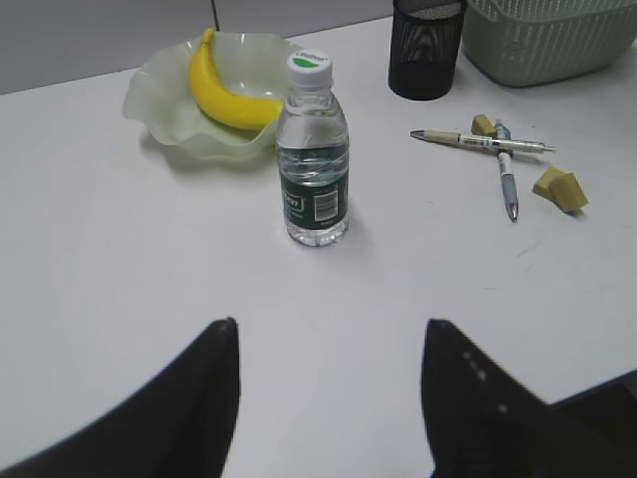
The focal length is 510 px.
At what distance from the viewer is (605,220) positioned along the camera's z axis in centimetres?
46.2

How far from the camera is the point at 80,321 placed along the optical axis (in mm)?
411

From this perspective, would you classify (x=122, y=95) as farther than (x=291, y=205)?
Yes

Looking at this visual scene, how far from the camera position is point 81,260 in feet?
1.48

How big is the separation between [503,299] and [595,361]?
2.94 inches

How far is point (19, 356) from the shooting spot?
0.39 meters

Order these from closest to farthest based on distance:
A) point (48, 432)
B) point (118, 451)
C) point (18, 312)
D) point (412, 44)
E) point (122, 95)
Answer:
point (118, 451) < point (48, 432) < point (18, 312) < point (412, 44) < point (122, 95)

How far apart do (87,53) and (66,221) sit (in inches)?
10.40

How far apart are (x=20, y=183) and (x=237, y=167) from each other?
0.726 feet

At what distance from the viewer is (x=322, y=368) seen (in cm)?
37.8

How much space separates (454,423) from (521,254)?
375 mm

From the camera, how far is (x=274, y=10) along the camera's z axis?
67.5 centimetres

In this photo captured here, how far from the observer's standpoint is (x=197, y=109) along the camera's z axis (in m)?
0.59

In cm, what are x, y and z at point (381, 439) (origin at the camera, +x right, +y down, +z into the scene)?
(4.2, 13.2, 34.4)

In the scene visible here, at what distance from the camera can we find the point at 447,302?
41.1cm

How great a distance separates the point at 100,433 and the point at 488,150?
1.693ft

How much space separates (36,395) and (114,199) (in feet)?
0.65

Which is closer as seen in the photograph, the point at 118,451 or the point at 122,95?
the point at 118,451

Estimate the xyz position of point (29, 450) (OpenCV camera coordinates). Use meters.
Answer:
(-0.192, 0.140, 0.347)

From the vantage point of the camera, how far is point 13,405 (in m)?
0.37

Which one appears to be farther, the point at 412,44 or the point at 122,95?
the point at 122,95

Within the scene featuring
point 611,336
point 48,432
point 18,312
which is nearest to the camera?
point 48,432

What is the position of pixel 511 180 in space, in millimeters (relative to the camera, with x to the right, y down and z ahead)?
(184, -55, 486)
